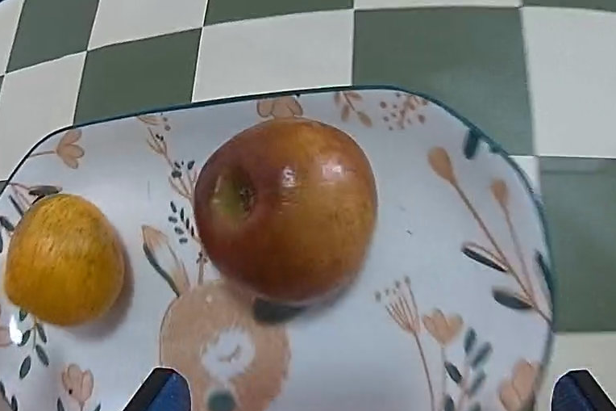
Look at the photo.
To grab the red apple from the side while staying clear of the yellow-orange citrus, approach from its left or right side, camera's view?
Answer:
right
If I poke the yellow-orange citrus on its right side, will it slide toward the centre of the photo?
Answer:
no
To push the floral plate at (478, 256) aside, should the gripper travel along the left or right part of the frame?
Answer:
right
